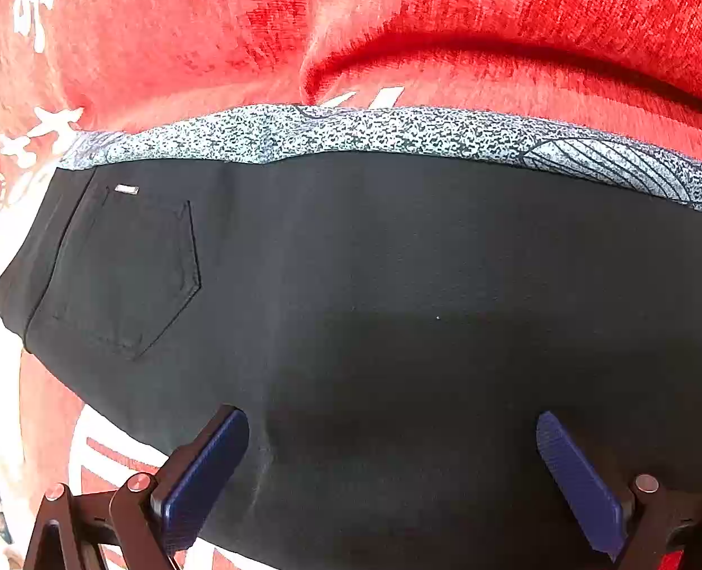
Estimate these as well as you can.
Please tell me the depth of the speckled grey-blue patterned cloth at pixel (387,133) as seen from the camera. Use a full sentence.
From where the picture was taken, the speckled grey-blue patterned cloth at pixel (387,133) is about 16.3 cm away.
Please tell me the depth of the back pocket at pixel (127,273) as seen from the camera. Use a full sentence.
From where the picture was taken, the back pocket at pixel (127,273) is about 19.6 cm away.
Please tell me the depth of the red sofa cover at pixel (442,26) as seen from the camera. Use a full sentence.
From where the picture was taken, the red sofa cover at pixel (442,26) is about 15.7 cm away.
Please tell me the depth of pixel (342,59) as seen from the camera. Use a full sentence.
From where the picture was taken, pixel (342,59) is about 21.0 cm away.
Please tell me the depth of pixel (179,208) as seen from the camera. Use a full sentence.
From where the picture was taken, pixel (179,208) is about 20.6 cm away.
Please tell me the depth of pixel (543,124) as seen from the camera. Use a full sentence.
From where the picture was taken, pixel (543,124) is about 13.2 cm away.
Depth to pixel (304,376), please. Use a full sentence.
Relative to the camera, pixel (304,376) sits at a depth of 14.6 cm.
